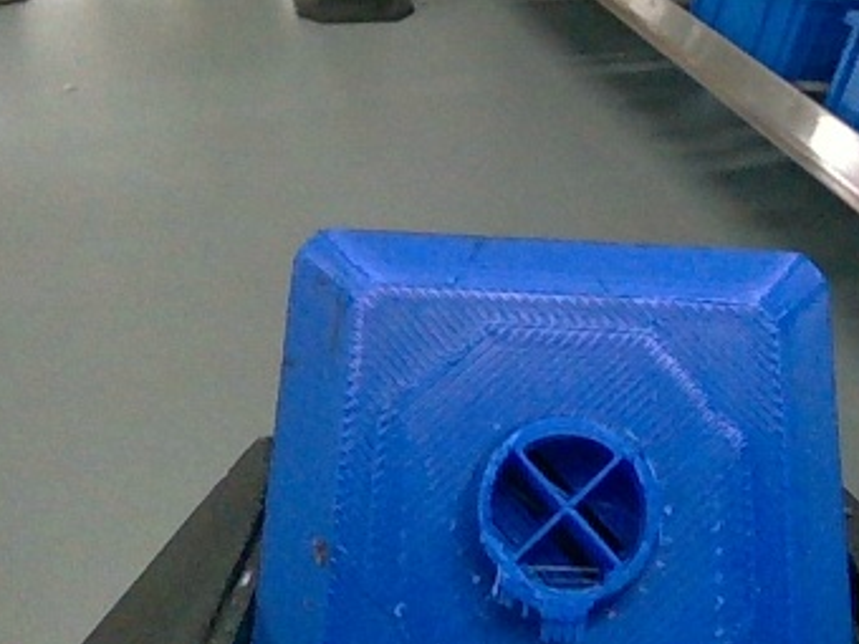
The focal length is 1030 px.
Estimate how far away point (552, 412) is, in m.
0.071
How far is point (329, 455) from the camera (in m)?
0.072
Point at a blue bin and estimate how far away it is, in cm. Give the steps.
Location: (554, 577)
Endpoints: (266, 516), (842, 516)
Apparent size = 842 - 266 = 576 px
Real size ~ 4.1 cm
Distance from the camera = focal length * real size / apparent size = 1030 * 4.1 / 576 = 7.3 cm
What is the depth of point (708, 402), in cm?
7.2
